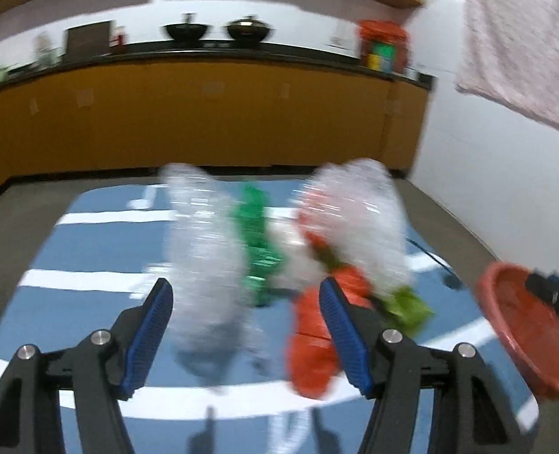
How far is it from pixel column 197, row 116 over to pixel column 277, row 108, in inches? Around 18.6 in
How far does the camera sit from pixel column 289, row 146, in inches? Around 66.3 in
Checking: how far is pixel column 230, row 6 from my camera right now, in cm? Around 150.0 cm
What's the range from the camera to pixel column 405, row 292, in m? Around 0.223 m
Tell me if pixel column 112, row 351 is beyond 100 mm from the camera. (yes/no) No
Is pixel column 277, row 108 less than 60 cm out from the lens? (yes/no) No
